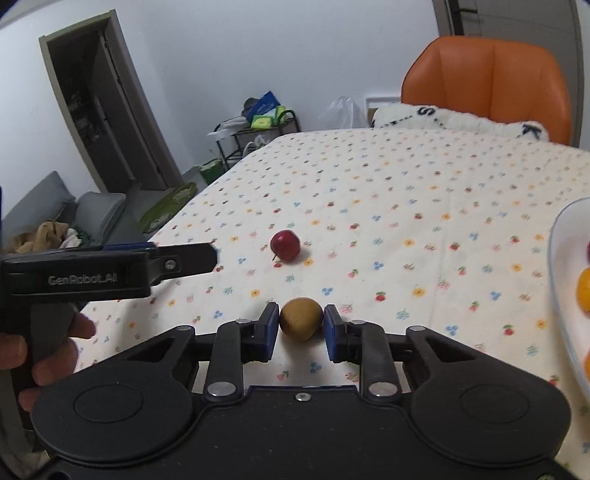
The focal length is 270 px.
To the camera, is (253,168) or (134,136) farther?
(134,136)

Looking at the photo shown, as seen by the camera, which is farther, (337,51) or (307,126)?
(307,126)

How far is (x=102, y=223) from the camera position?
1.167 m

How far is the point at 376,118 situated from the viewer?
675mm

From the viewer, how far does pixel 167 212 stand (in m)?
2.161

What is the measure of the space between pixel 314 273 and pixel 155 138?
105.17 inches

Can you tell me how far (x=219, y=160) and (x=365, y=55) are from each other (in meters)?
1.341

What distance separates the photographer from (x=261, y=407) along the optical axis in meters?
0.052

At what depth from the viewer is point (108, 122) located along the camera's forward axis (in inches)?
91.48

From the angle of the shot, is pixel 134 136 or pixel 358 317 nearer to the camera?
pixel 358 317

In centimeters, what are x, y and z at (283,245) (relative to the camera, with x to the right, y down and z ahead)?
(-1.5, 0.1, 21.2)

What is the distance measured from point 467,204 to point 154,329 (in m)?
0.293

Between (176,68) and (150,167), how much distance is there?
1.100 m

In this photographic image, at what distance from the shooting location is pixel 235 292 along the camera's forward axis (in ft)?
0.686

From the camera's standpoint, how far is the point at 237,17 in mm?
1348

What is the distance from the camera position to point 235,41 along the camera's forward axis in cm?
149.6

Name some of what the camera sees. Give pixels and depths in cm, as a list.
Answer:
- brown fruit (301, 318): 14.4 cm

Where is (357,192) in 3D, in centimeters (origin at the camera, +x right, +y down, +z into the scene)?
(5.5, -5.2, 27.3)
